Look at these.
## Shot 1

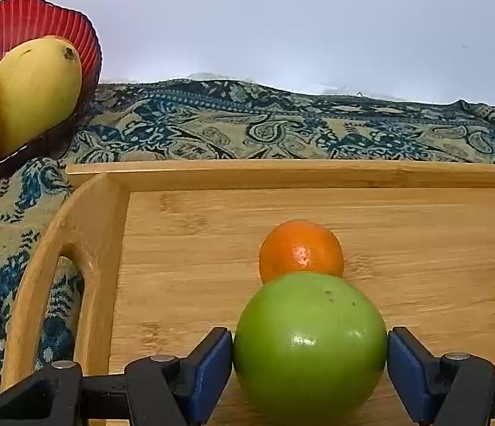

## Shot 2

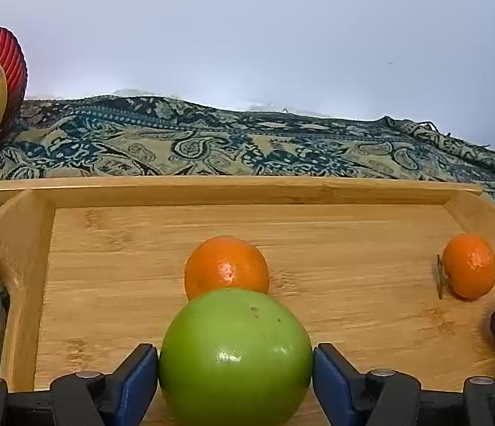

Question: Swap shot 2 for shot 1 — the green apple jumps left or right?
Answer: right

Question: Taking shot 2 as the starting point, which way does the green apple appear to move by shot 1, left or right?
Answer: right

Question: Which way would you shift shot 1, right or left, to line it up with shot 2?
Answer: left

